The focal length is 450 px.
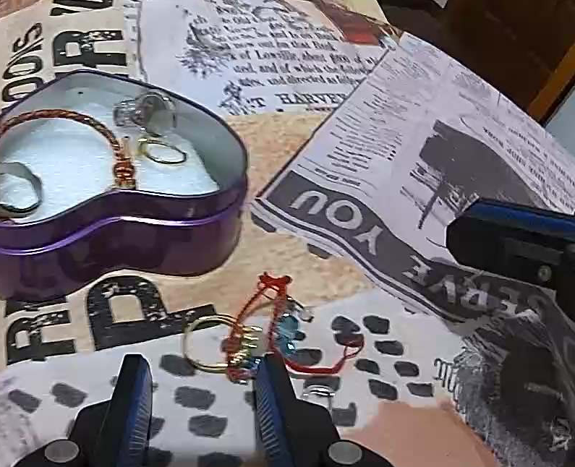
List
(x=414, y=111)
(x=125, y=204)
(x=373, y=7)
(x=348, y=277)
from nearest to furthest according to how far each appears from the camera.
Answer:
(x=125, y=204), (x=348, y=277), (x=414, y=111), (x=373, y=7)

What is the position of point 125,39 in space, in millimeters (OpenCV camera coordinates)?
(-87, -112, 224)

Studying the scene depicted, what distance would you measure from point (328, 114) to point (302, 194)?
0.066 m

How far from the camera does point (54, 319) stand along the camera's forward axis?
12.3 centimetres

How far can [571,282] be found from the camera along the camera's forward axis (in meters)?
0.099

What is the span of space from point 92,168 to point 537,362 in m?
0.177

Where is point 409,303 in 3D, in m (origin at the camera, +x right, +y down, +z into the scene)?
(0.048, 0.026, 0.169)

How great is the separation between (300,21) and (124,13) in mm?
125

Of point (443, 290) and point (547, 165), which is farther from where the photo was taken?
point (547, 165)

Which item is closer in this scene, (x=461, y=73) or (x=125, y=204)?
(x=125, y=204)

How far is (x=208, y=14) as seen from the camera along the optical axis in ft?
0.860

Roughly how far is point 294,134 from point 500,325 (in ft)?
0.435

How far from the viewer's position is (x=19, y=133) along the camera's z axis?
5.57 inches

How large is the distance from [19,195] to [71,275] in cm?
3.3

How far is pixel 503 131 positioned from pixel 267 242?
0.202 metres

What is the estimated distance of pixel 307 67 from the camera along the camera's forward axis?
265 mm

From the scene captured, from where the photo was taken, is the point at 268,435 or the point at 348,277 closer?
the point at 268,435

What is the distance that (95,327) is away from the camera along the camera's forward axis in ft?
0.414

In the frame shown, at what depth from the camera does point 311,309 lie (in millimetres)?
156

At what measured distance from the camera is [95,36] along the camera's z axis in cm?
21.5

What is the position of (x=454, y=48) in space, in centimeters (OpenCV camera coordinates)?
(82.3, -87.0, 188.3)

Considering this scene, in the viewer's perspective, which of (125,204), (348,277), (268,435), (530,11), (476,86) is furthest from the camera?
(530,11)

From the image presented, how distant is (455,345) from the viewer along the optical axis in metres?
0.157
